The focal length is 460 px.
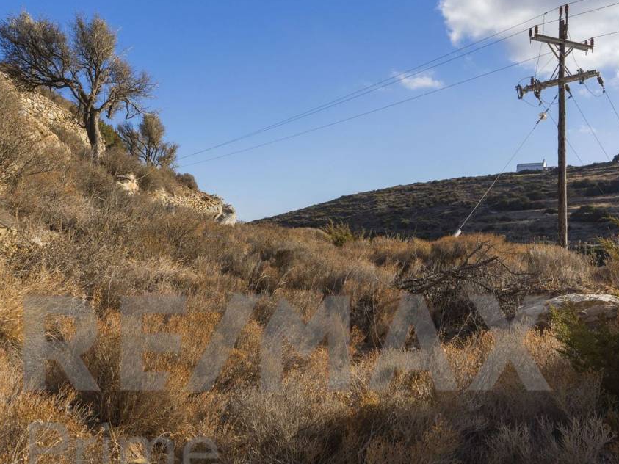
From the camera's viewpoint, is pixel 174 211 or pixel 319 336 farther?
pixel 174 211

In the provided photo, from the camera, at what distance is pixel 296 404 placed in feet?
10.9

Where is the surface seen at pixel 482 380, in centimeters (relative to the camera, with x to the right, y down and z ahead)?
(162, 140, 444)

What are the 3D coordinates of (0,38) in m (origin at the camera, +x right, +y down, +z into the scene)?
(-13.66, -8.54, 19.78)

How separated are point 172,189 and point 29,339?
61.7 ft

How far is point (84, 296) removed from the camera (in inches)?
222

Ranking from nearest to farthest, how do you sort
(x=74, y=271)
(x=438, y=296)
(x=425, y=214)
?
(x=74, y=271) < (x=438, y=296) < (x=425, y=214)

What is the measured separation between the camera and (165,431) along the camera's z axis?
349cm

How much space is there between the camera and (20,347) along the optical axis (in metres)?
4.32

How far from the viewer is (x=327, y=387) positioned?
4298 millimetres

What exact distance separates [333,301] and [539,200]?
2762 cm

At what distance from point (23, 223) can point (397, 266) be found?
777 centimetres

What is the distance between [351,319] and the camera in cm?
759

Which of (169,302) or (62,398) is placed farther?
(169,302)

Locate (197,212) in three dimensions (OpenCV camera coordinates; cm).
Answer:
(-376, -65, 1529)

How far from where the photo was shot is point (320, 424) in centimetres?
325

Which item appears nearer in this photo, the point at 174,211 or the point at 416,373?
the point at 416,373

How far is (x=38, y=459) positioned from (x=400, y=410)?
2357 millimetres

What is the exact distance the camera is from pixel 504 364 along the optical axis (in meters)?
4.77

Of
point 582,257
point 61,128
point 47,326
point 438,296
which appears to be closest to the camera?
point 47,326

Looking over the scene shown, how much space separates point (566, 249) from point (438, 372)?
977 centimetres

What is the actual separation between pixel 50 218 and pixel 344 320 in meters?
5.05

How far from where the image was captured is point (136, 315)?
533 cm
